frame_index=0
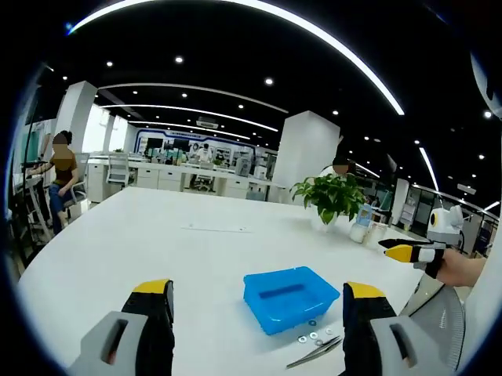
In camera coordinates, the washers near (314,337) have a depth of 21 cm.
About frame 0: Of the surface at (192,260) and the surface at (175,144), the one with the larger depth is the surface at (175,144).
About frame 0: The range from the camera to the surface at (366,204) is 74 cm.
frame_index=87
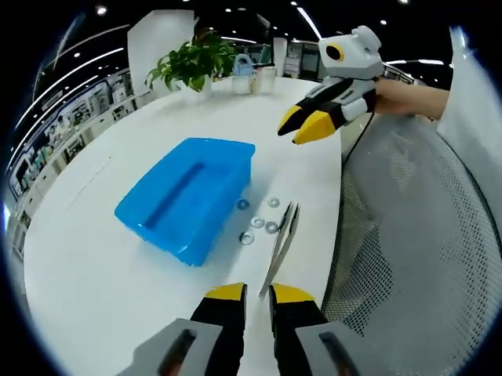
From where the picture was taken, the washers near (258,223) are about 20 cm away.
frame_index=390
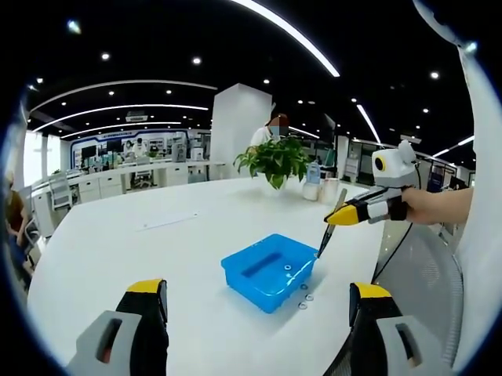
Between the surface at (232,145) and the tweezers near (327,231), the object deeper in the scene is the surface at (232,145).
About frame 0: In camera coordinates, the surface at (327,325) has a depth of 24 cm.
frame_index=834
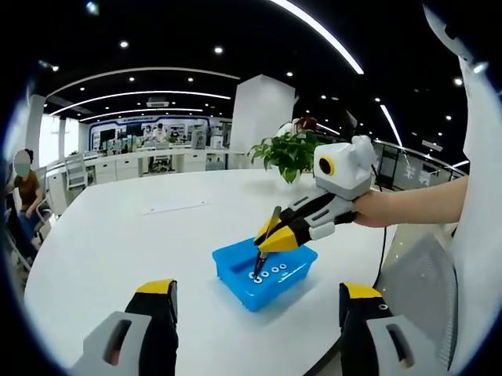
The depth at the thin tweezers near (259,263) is 22 cm.
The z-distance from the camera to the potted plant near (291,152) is 71 cm.
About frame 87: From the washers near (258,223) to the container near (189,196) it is 11 cm.
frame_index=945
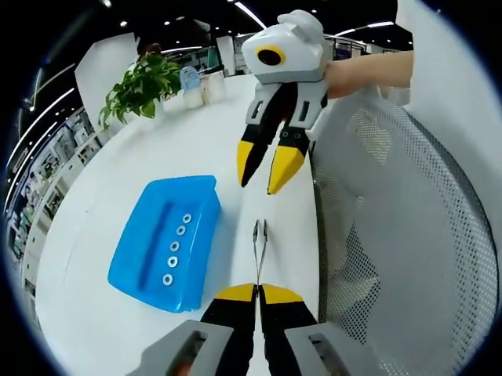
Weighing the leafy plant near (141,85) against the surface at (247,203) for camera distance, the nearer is the surface at (247,203).
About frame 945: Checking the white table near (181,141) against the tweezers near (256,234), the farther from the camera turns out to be the white table.
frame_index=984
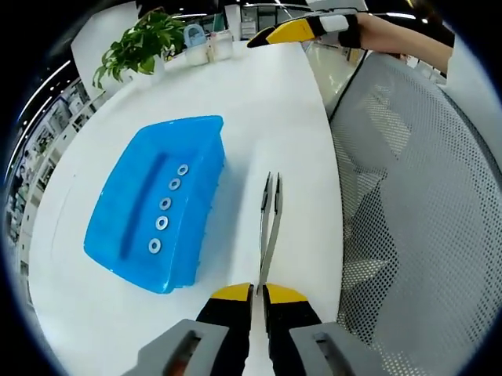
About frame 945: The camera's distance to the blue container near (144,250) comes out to 19 cm.
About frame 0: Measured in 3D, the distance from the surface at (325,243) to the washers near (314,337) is 51 cm.
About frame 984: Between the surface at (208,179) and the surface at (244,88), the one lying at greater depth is the surface at (244,88).
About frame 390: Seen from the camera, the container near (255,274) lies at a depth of 31 cm.
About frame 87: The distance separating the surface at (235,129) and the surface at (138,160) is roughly 25 cm.
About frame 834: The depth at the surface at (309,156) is 74 cm.
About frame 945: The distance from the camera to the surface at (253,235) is 21 cm.
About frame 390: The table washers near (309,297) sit 26 cm from the camera.
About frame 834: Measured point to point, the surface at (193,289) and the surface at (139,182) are 82 cm apart.
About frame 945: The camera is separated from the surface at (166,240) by 21 cm.
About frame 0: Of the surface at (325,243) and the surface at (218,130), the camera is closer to the surface at (325,243).
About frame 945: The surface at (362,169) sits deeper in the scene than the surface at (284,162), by 6 cm.
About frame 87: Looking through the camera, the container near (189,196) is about 22 cm away.
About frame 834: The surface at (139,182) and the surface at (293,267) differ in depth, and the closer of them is the surface at (293,267).
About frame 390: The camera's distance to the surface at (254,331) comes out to 19 cm.
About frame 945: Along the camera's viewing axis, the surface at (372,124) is 18 cm out.
